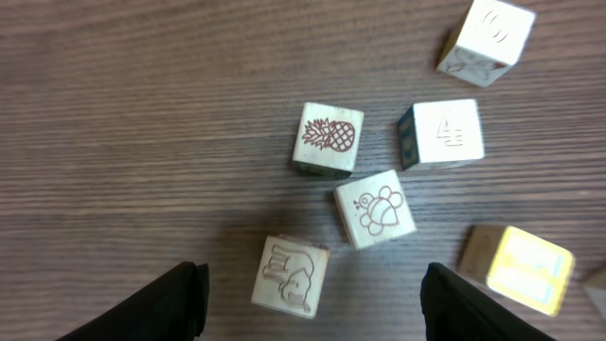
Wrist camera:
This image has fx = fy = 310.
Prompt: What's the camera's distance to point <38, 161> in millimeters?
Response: About 189 millimeters.

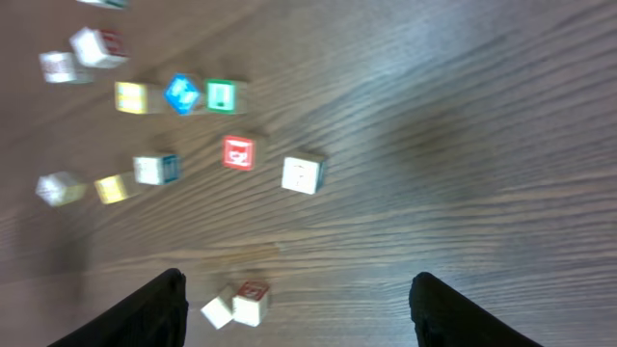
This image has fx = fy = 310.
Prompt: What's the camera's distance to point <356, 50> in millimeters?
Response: About 270 millimeters.

